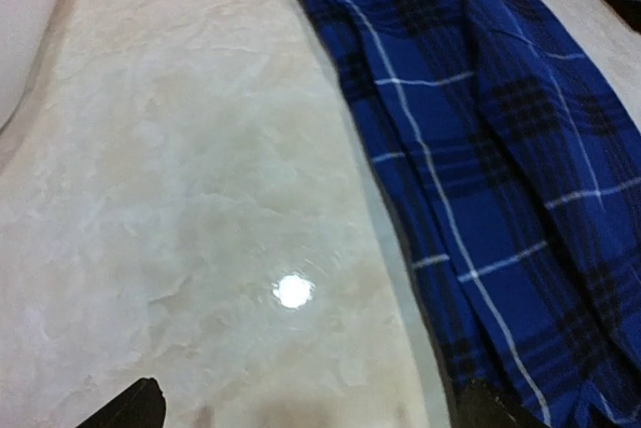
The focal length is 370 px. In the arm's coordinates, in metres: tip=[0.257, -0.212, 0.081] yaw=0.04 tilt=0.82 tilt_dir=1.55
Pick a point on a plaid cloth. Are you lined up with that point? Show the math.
Plaid cloth: at (515, 168)
Where the gripper would land if it went straight down: (301, 386)
Gap right in the image ~ 0.134 m
Gap up in the image ~ 0.120 m
Image right, in the arm's axes = (cos(yaw), sin(yaw)) = (cos(0.04), sin(0.04)) = (0.999, 0.040)
Image up, in the arm's axes = (-sin(yaw), cos(yaw)) = (-0.040, 0.999)
Move = gap right * image right + gap up * image up = 0.134 * (0.999, 0.040) + 0.120 * (-0.040, 0.999) = (0.129, 0.125) m
Target = tip + move = (0.257, -0.212) + (0.129, 0.125) = (0.386, -0.087) m
Distance to move = sqrt(0.129**2 + 0.125**2) = 0.180 m
Lined up (within 0.02 m)? 0.180 >= 0.02, so no
